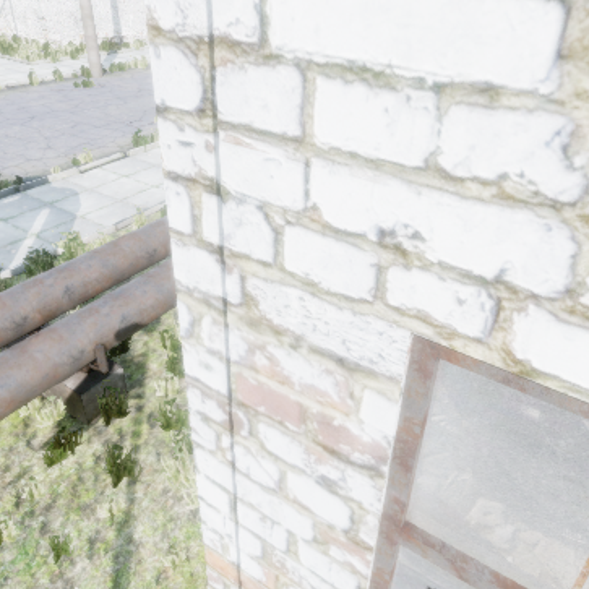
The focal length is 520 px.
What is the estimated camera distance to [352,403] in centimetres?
205

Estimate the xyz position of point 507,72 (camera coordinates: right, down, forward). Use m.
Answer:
(0.51, -0.53, 1.17)

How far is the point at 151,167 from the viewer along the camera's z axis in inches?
522

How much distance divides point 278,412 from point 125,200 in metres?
10.3

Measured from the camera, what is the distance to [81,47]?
25.9 m

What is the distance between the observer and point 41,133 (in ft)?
49.7

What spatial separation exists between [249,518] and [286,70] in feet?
7.86

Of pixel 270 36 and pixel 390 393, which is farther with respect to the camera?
pixel 390 393

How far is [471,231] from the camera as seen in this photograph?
4.67ft

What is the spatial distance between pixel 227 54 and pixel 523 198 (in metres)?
1.01

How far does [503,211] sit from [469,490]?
421cm

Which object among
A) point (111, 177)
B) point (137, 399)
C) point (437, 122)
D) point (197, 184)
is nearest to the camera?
point (437, 122)

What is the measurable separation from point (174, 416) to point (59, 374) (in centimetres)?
147

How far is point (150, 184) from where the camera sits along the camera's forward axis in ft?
40.6

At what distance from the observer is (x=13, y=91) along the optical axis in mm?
18914

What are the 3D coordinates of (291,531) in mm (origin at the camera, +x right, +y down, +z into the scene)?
(-7, 1202, 2777)

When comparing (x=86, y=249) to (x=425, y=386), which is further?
(x=86, y=249)

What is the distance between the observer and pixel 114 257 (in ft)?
23.9

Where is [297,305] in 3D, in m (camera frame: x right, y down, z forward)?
(0.02, 0.04, 1.97)

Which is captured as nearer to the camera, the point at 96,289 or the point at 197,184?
the point at 197,184

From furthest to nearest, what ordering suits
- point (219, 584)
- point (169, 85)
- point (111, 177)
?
point (111, 177) → point (219, 584) → point (169, 85)

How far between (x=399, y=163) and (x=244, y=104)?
1.87ft

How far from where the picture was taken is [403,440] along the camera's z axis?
204cm
